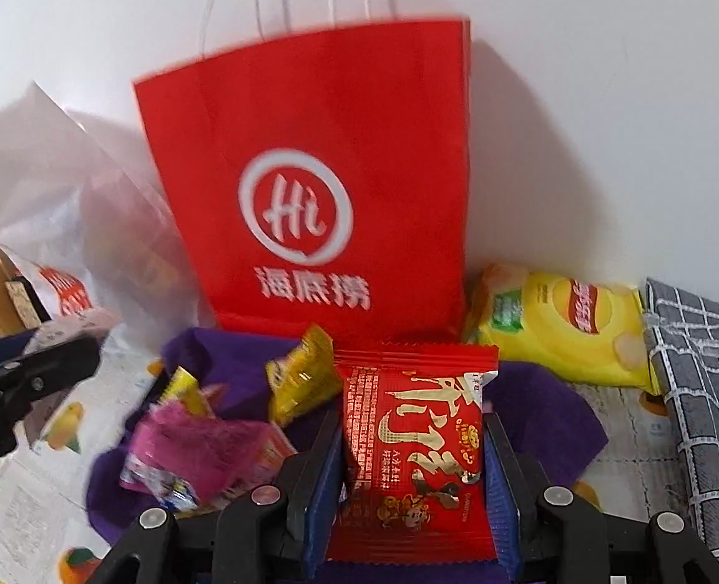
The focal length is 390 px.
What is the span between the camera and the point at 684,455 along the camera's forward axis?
6.94 inches

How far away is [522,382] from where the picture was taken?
0.264 metres

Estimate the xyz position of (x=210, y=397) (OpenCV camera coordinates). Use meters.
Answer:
(-0.118, 0.079, 0.277)

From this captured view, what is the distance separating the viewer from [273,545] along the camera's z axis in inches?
2.50

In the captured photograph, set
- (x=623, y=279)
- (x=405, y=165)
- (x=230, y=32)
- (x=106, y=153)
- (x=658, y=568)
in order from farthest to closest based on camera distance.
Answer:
(x=623, y=279)
(x=106, y=153)
(x=230, y=32)
(x=405, y=165)
(x=658, y=568)

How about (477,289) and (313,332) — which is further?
(477,289)

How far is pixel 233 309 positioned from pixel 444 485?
0.942ft

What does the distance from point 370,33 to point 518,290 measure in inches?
9.50

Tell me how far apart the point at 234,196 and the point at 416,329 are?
0.541 feet

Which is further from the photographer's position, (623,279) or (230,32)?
(623,279)

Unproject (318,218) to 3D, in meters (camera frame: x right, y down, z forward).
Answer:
(-0.027, -0.048, 0.250)

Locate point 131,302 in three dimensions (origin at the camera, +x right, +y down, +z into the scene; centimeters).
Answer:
(-22.0, 0.6, 32.3)

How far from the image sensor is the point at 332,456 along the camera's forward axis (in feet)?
0.287

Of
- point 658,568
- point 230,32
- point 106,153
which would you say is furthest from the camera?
point 106,153

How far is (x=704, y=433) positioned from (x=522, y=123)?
282 millimetres

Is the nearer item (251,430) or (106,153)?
(251,430)

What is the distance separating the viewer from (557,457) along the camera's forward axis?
0.216m

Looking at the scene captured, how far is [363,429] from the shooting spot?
9.9 cm

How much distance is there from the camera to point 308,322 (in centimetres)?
31.6

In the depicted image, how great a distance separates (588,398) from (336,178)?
0.859 feet

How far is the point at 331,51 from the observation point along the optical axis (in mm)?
177

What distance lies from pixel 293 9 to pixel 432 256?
236 millimetres

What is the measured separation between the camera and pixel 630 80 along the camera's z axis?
219mm
